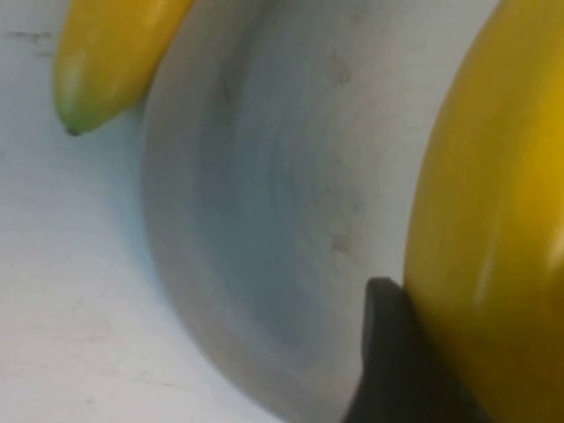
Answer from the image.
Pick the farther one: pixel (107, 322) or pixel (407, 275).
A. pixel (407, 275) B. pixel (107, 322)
B

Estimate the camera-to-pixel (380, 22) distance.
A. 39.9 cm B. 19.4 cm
B

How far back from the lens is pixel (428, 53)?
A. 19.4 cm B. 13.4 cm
A

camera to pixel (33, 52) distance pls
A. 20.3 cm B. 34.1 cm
A

